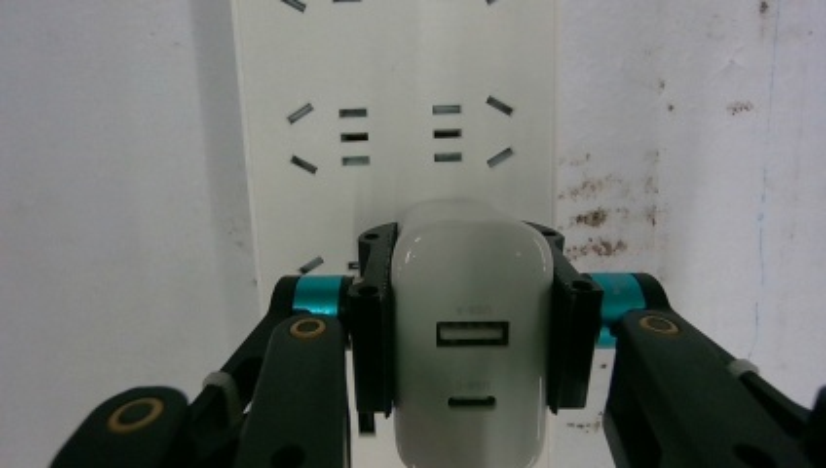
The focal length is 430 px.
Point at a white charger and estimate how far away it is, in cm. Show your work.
Location: (472, 277)
Endpoints: (396, 334), (548, 334)
Apparent size = 548 - 396 = 152 px
True size: about 2.9 cm
Depth = focal length * true size / apparent size = 430 * 2.9 / 152 = 8.2 cm
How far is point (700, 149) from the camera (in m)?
0.143
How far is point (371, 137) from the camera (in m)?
0.114
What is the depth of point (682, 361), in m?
0.061
